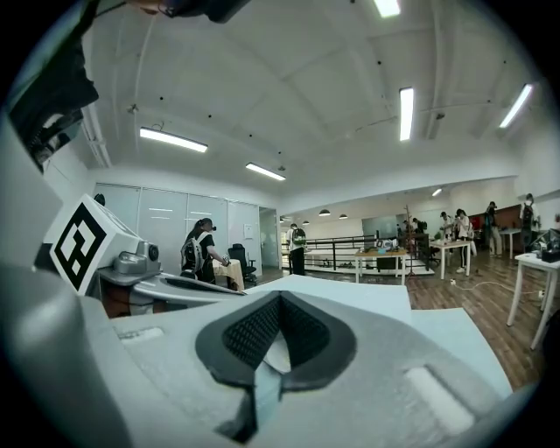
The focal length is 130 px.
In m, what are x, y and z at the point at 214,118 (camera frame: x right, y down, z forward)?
(-1.354, -2.153, 2.073)

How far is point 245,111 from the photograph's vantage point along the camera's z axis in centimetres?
205.7

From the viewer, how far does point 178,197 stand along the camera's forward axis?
8.430 ft

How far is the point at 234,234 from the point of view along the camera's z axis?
355.3 cm

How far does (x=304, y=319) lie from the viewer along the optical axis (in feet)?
0.238

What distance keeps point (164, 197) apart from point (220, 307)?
347.1 cm

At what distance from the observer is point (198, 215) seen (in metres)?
2.877

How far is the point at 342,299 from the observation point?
0.299 m

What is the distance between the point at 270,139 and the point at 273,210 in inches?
100.95

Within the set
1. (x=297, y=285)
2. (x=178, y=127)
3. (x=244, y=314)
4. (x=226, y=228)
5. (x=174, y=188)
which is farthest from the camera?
(x=226, y=228)

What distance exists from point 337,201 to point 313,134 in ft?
6.461

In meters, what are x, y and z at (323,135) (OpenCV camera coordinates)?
(0.994, -2.164, 2.749)

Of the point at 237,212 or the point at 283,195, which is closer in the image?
the point at 237,212

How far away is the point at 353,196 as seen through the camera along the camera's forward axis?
340.7cm

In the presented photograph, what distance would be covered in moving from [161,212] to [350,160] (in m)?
4.953

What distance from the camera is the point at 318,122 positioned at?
7.814 ft

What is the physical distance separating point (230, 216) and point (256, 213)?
963 millimetres

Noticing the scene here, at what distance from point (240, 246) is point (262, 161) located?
2505mm

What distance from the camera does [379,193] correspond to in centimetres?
297.1

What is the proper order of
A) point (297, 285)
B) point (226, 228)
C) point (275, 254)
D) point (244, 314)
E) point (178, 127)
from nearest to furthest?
1. point (244, 314)
2. point (297, 285)
3. point (178, 127)
4. point (226, 228)
5. point (275, 254)

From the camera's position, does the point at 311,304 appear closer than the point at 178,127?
Yes

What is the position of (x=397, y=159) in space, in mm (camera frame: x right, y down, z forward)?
(3009, -1704, 2577)
